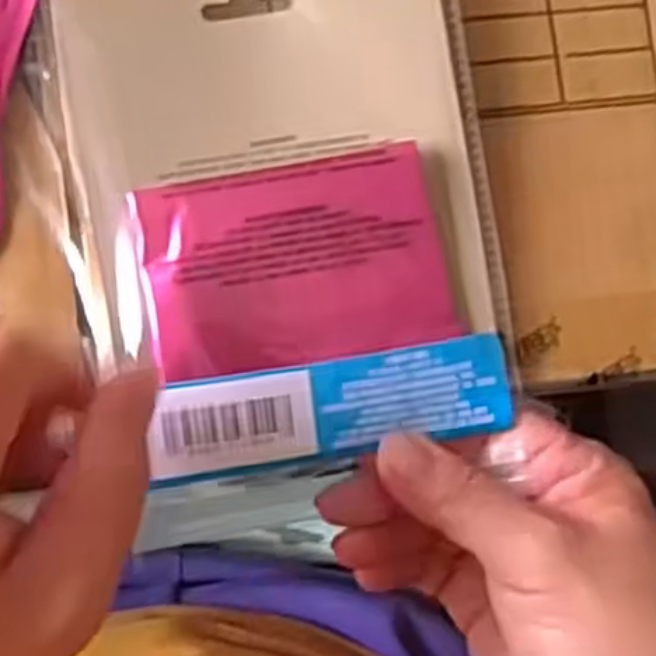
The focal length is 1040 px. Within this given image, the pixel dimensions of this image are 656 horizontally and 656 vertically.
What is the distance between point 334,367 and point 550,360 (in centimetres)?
7.1

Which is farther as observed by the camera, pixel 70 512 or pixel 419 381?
pixel 419 381

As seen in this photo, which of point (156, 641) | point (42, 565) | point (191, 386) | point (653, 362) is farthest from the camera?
point (156, 641)

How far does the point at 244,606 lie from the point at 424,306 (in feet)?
0.591

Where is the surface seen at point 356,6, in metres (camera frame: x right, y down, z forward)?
(0.008, -0.097, 0.321)

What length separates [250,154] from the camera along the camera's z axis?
301mm

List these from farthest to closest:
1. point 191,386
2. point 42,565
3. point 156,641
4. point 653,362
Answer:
point 156,641 → point 653,362 → point 191,386 → point 42,565

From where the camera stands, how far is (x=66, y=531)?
21.3cm

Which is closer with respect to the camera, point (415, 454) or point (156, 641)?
point (415, 454)

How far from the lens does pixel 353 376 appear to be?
30.4 centimetres

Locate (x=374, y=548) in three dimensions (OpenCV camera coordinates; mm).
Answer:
(14, 68, 321)

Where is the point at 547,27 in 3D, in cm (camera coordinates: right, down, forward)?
(6.9, -9.5, 34.2)

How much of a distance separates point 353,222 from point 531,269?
62 millimetres

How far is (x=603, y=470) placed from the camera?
311 millimetres

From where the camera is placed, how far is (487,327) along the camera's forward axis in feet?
1.045

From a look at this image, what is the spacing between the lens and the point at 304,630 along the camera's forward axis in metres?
0.416

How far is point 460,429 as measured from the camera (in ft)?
1.028

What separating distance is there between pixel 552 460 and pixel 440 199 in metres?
0.085

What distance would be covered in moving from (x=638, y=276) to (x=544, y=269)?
0.030 metres

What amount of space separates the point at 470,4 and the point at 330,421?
14.0cm

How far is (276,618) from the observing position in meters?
0.419

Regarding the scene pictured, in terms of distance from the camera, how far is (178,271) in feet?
0.969

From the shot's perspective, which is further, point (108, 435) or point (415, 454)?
point (415, 454)
